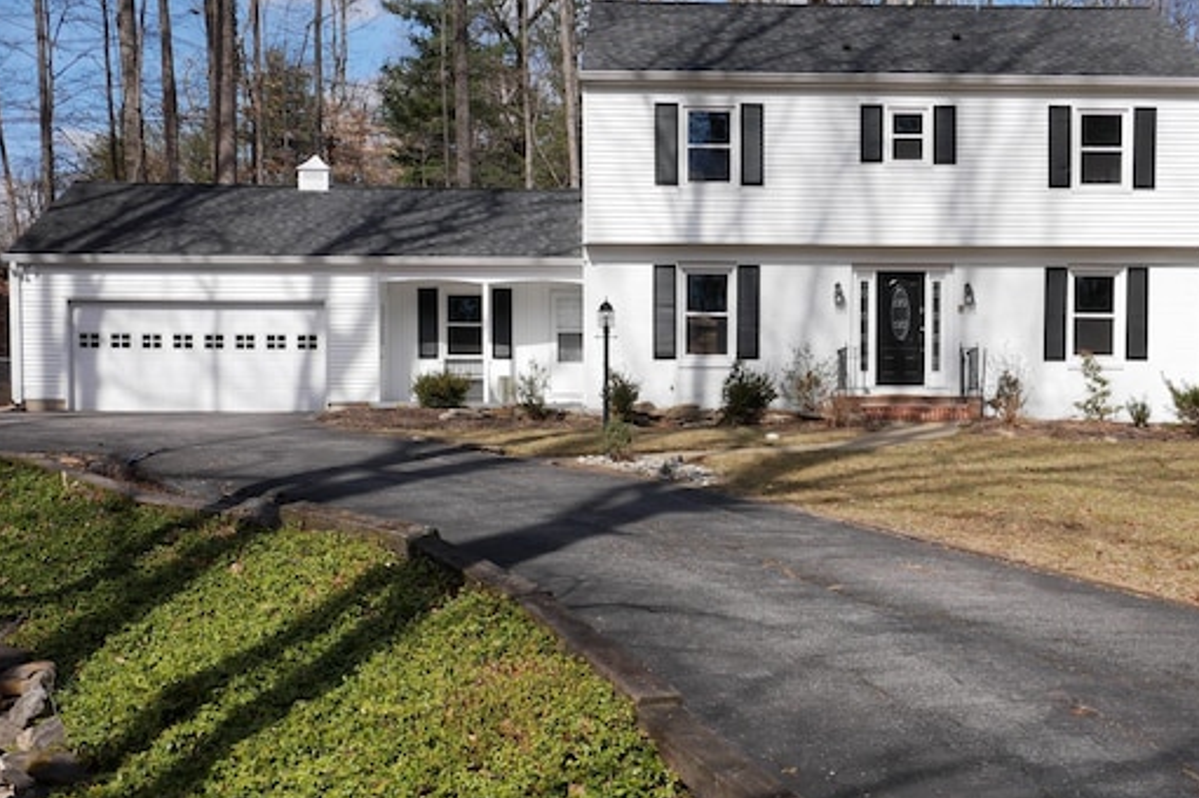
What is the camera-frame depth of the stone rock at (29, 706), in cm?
811.7
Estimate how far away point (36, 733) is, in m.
7.699
